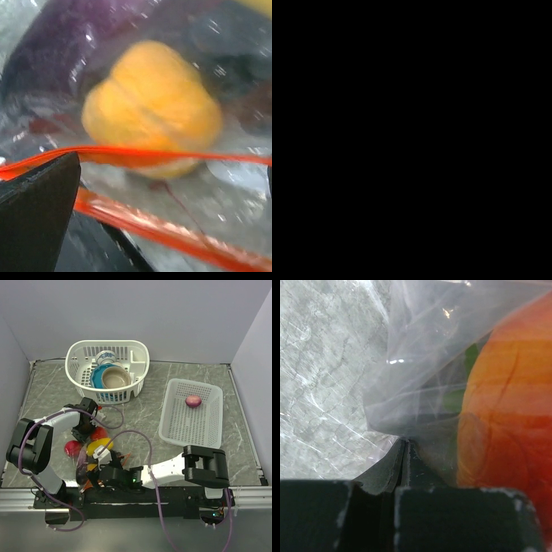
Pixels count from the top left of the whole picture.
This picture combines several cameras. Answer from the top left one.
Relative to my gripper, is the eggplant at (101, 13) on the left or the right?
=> I'm going with left.
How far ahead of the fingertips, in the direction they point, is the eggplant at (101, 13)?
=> The eggplant at (101, 13): 0.089 meters.
